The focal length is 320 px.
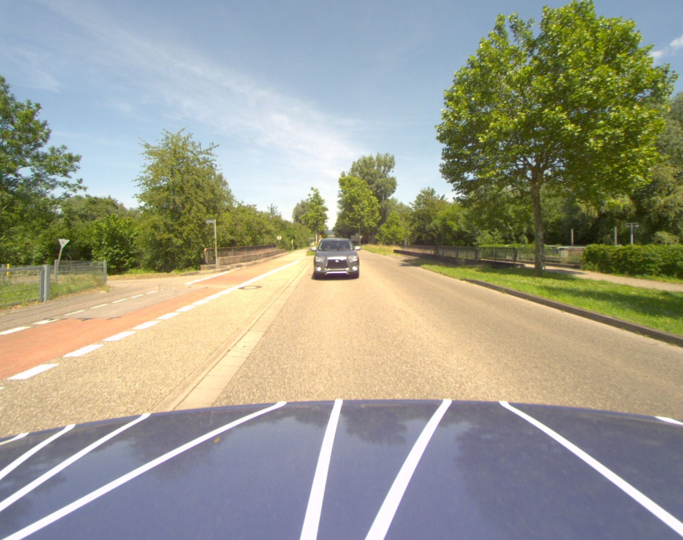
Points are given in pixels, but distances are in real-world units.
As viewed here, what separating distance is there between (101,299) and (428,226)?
68.9 m

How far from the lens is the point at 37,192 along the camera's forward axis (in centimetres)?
2355

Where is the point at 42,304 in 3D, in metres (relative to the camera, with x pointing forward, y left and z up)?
(9.38, 8.69, -0.96)

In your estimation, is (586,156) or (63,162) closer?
(586,156)

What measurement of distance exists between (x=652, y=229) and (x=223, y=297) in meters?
35.9

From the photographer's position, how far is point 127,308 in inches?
346

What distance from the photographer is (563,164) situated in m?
15.7

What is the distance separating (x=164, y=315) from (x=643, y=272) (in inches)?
838

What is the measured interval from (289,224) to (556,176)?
47.7 metres

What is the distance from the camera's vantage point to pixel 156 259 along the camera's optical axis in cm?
1995

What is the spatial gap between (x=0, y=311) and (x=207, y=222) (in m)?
12.6

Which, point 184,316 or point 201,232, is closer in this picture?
point 184,316

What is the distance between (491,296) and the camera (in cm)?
1010

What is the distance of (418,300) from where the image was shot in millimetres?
9053

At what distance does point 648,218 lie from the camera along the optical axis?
2724 cm

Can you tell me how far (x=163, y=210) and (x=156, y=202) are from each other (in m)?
0.61

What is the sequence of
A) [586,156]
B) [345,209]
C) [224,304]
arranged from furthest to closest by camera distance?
[345,209] → [586,156] → [224,304]

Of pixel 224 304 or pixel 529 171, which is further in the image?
pixel 529 171

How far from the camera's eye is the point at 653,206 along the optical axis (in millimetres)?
25209

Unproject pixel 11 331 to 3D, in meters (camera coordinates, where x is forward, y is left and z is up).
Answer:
(6.89, 7.01, -1.28)

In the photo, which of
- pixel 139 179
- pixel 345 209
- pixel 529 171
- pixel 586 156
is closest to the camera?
pixel 586 156

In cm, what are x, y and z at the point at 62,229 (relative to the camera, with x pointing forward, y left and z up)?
(3678, 3260, 486)

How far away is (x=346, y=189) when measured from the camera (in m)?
64.3
